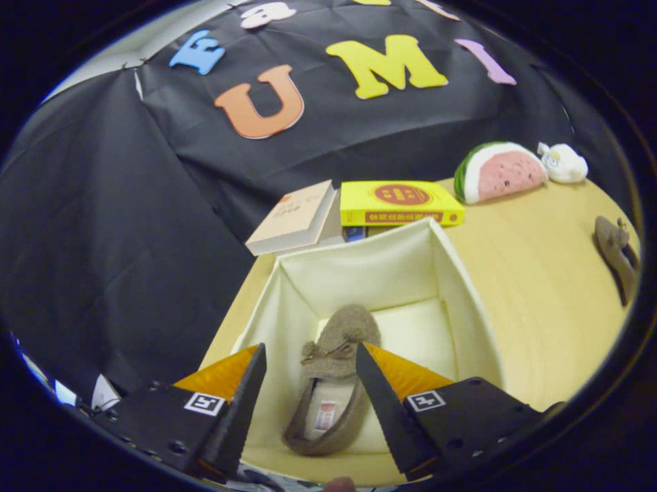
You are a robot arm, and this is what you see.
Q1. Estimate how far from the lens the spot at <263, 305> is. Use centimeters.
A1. 21 centimeters

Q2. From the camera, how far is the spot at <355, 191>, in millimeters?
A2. 496 millimeters

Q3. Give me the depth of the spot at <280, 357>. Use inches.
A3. 8 inches

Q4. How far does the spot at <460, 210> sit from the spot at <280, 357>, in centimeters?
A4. 44 centimeters

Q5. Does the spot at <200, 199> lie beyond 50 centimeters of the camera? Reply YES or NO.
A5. YES

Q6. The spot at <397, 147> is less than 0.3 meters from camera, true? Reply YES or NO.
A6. NO

